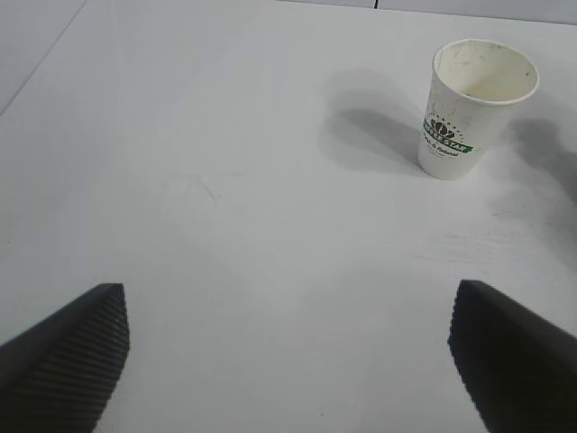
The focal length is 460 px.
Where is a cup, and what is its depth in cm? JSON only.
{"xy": [483, 78], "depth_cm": 45.5}
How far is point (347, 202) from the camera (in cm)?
46.5
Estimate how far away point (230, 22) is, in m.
0.646
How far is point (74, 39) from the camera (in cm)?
61.5
